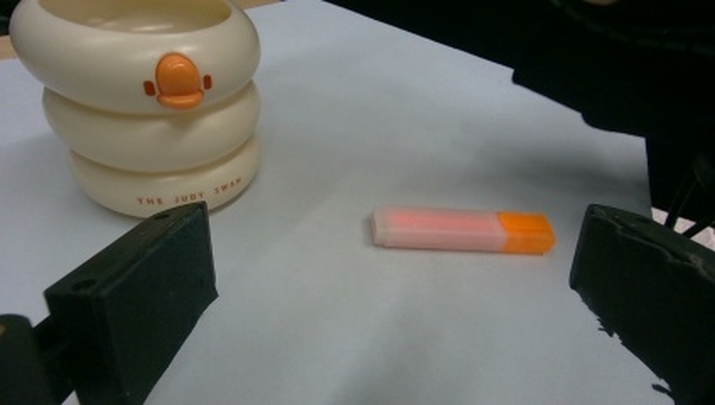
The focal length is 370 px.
Could a parallel gripper set to 0.048m close around the orange marker near 410,228? Reply YES or NO.
Answer:
YES
Determine the length of the orange marker near 410,228. (Unit: m)
Answer:
0.115
Estimate the camera's range to the orange marker near 410,228. (Unit: m)
Answer:
0.214
